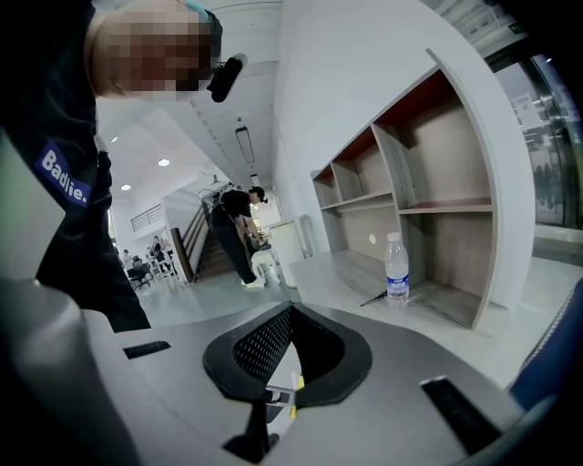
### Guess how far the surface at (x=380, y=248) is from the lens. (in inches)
23.8 inches.

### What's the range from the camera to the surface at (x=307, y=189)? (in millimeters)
1462 millimeters.

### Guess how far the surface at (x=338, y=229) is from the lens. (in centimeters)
92.0 centimeters.

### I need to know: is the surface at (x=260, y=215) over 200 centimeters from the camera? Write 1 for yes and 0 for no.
1

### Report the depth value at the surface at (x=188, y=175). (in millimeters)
3214 millimeters.

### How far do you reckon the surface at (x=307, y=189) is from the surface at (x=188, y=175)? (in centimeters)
380.7 centimeters.

